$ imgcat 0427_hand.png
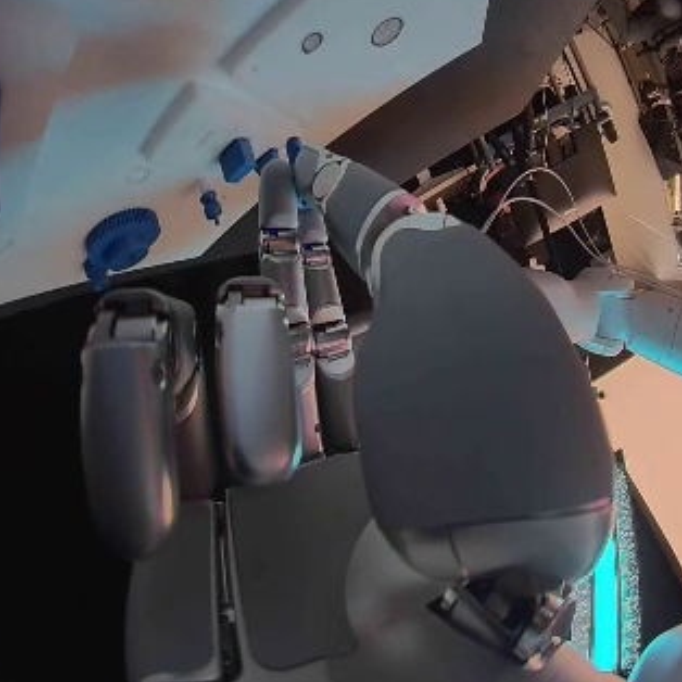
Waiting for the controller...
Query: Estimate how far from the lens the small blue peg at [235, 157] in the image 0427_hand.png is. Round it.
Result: 17 centimetres
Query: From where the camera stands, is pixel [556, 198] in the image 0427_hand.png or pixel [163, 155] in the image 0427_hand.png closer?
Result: pixel [163, 155] in the image 0427_hand.png
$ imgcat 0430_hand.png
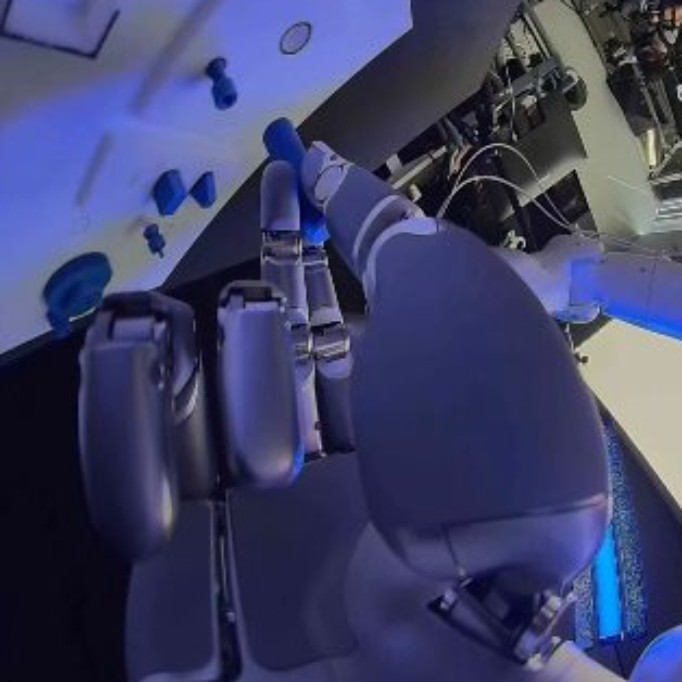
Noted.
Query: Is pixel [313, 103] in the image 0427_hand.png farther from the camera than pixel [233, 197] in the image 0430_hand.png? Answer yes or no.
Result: no
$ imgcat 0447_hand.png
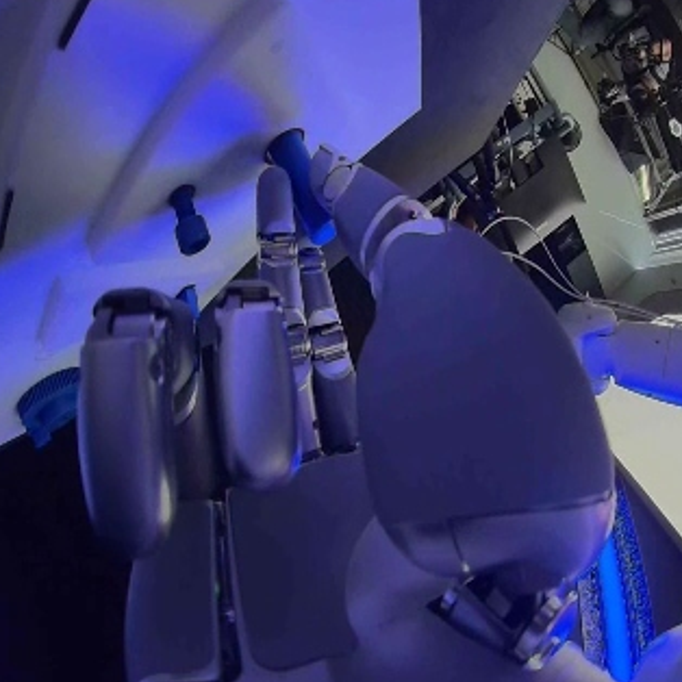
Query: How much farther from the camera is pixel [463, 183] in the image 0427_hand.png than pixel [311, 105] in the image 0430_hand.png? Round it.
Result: 131 centimetres
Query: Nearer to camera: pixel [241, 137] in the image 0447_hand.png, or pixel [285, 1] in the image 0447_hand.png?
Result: pixel [285, 1] in the image 0447_hand.png
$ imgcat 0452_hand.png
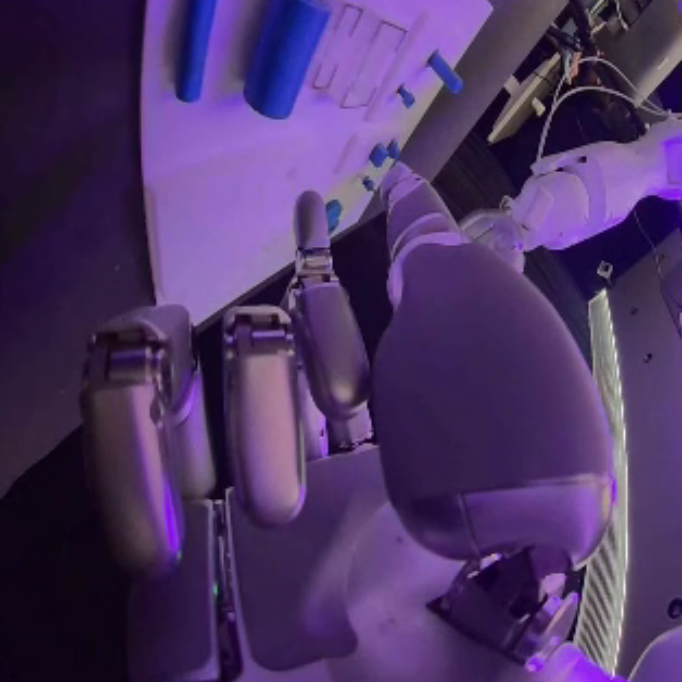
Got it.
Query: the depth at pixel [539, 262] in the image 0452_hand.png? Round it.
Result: 214 centimetres
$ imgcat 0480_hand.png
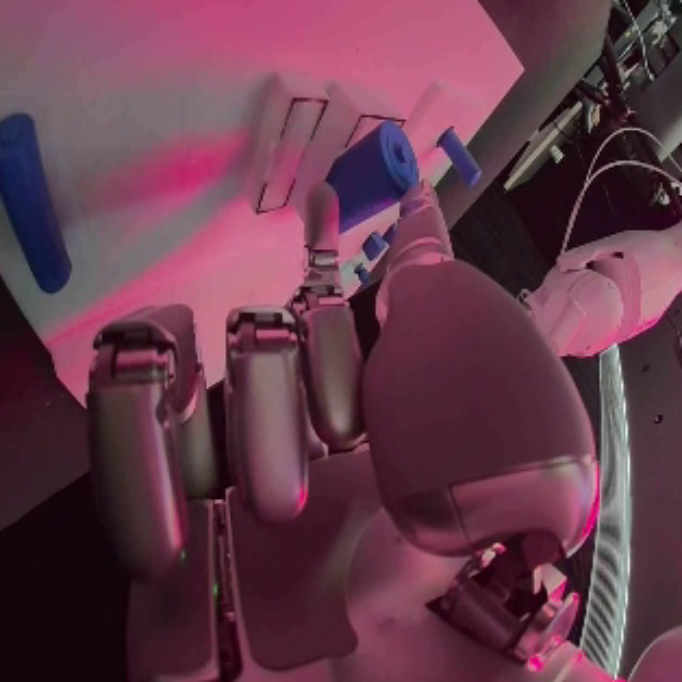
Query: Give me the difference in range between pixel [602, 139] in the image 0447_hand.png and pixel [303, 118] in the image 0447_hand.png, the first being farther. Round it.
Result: 175 centimetres
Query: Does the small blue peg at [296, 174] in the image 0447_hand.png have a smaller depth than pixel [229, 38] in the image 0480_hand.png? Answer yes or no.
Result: no
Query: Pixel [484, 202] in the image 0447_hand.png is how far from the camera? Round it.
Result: 67 centimetres
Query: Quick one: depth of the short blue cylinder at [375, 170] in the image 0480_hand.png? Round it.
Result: 11 centimetres
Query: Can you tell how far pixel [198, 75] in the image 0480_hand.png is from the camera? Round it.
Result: 7 centimetres
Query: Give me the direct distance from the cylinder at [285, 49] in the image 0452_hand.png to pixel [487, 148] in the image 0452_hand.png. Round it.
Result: 261 centimetres
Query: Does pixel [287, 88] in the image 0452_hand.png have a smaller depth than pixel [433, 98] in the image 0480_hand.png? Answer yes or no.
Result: yes
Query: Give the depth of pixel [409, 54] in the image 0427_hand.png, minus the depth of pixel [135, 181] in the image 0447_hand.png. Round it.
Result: 8 centimetres
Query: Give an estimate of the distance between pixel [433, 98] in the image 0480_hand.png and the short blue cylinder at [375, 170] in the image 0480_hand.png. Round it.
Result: 9 centimetres
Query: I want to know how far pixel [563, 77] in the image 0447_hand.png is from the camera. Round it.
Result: 182 centimetres
